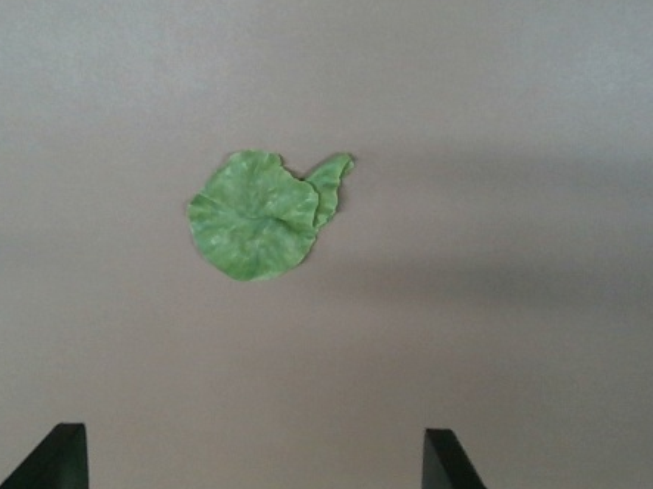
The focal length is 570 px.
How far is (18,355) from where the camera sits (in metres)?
0.513

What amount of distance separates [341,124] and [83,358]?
0.316m

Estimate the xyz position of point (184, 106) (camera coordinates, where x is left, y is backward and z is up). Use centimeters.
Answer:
(11.6, -46.1, 11.3)

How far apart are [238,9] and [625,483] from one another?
56.1 cm

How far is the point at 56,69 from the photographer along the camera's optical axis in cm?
45.0

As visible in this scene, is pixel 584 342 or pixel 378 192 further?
pixel 584 342

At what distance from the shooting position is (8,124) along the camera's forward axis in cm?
45.9

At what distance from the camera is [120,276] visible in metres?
0.496

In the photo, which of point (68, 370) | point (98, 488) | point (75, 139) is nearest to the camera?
point (75, 139)

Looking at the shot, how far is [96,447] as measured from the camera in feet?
1.773

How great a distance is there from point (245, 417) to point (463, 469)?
0.436 meters

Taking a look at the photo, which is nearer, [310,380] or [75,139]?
[75,139]

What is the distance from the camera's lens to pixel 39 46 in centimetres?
44.4

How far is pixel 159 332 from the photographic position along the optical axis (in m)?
0.511

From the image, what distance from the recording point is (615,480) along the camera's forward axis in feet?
1.851

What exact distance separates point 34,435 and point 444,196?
44.5cm

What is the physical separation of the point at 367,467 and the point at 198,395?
177 millimetres

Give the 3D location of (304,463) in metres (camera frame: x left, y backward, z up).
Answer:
(0.022, -0.550, -0.211)

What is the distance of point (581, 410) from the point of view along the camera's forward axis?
0.543 metres

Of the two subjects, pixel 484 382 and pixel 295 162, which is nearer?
pixel 295 162

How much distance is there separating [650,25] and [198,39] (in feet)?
1.167

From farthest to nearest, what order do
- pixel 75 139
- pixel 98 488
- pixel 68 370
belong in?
pixel 98 488, pixel 68 370, pixel 75 139

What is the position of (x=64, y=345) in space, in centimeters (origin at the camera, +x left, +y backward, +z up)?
(24.2, -51.2, -9.3)
